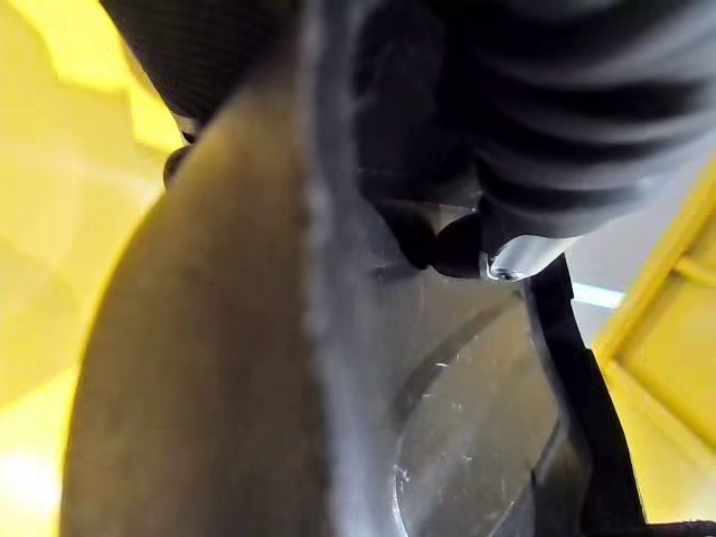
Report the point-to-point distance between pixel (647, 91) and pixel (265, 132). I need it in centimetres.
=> About 5.0cm
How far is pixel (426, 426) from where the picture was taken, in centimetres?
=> About 8.5cm
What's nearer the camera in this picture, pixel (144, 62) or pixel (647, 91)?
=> Pixel (647, 91)
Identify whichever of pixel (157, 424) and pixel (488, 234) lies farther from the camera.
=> Pixel (488, 234)
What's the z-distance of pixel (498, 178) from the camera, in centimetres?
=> About 6.4cm
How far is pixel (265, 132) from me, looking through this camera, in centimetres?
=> About 5.3cm
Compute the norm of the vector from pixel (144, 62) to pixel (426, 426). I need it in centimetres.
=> About 10.5cm
